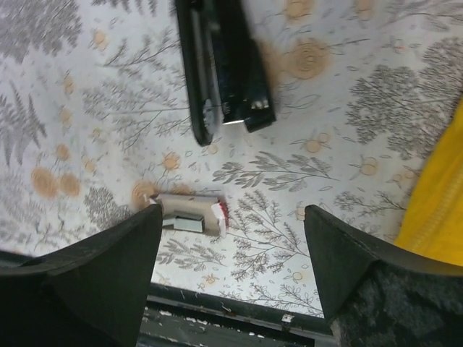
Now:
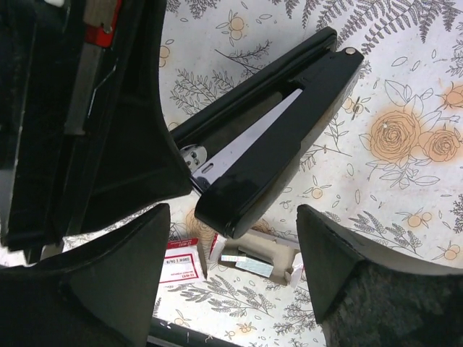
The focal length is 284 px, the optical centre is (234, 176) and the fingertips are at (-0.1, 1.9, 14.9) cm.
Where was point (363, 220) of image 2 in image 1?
[263, 160]
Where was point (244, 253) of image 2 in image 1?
[176, 215]
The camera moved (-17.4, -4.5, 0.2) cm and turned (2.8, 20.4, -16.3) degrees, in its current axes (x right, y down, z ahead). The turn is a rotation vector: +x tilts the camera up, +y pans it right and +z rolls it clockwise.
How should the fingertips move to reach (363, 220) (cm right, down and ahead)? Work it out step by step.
In image 1: (263, 160)
Lens distortion: small
Corrected for the turn = (263, 160) rotated by (-2.8, -20.4, 16.3) degrees = (163, 168)
Parallax in x = 163 - 363 = -200 px
Pixels from centre = 163 - 234 = -71 px
Depth = (focal length * move right - pixels from centre * move ahead) / parallax = (284 * (-17.4) - (-71) * 0.2) / (-200) = (-4941.6 - (-14.2)) / (-200) = -4927.4 / (-200) = 24.6 cm
Right of the camera = (x - centre x) * depth / focal length = (363 - 234) * 24.6 / 284 = 11.2 cm
Down from the camera = (y - centre y) * depth / focal length = (220 - 176) * 24.6 / 284 = 3.8 cm
From the fingertips = (right, down, depth) - fingertips = (11.2, 3.8, 24.6) - (-0.1, 1.9, 14.9) = (11.3, 1.9, 9.7) cm
Is that point where the fingertips would close? no
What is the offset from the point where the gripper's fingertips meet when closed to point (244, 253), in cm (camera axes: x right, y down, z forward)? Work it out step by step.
In image 1: (176, 215)
Lens distortion: small
Corrected for the turn = (176, 215) rotated by (-2.8, -20.4, 16.3) degrees = (44, 200)
Parallax in x = 44 - 244 = -200 px
Pixels from centre = 44 - 234 = -190 px
Depth = (focal length * move right - pixels from centre * move ahead) / parallax = (284 * (-17.4) - (-190) * 0.2) / (-200) = (-4941.6 - (-38)) / (-200) = -4903.6 / (-200) = 24.5 cm
Right of the camera = (x - centre x) * depth / focal length = (244 - 234) * 24.5 / 284 = 0.9 cm
Down from the camera = (y - centre y) * depth / focal length = (253 - 176) * 24.5 / 284 = 6.6 cm
From the fingertips = (right, down, depth) - fingertips = (0.9, 6.6, 24.5) - (-0.1, 1.9, 14.9) = (1.0, 4.7, 9.6) cm
Is that point where the fingertips would close? no
